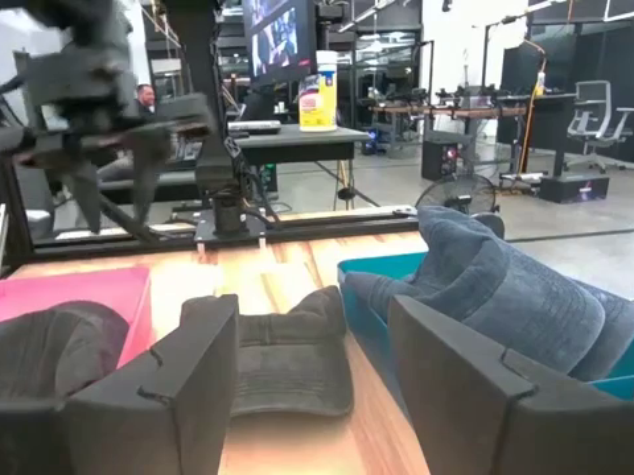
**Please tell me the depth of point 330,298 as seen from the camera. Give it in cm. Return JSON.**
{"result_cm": 45.8}

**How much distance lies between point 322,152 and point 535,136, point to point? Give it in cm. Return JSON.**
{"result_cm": 443.1}

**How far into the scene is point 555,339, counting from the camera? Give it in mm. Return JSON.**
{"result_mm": 334}

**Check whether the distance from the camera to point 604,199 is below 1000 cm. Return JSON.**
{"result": true}

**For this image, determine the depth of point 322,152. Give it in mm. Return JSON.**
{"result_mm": 1131}

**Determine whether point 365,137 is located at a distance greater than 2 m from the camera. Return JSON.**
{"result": false}

